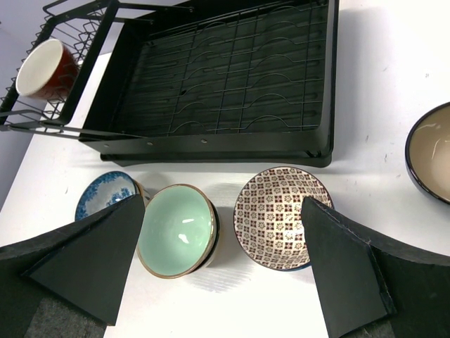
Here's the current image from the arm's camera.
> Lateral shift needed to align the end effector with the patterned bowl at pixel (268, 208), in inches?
Taken left-right from the claw, the patterned bowl at pixel (268, 208) is located 2.1 inches to the right.
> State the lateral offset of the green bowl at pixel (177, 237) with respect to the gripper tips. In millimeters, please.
The side-to-side move that centers the gripper on the green bowl at pixel (177, 237) is 71 millimeters to the left.
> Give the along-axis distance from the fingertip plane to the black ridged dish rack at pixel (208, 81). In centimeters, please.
The fingertips would draw level with the black ridged dish rack at pixel (208, 81) after a forward move of 36.9 centimeters.
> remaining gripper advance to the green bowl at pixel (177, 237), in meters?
Along the gripper's pointing direction, the green bowl at pixel (177, 237) lies ahead of the fingertips by 0.094 meters.
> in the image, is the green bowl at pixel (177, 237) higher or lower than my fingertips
The green bowl at pixel (177, 237) is lower in the image.
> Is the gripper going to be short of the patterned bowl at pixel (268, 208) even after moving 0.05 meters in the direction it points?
Yes.
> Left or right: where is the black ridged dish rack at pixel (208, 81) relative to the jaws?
Relative to my fingers, the black ridged dish rack at pixel (208, 81) is on my left.
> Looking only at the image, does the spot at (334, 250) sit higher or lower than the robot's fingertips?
The spot at (334, 250) is lower in the image.
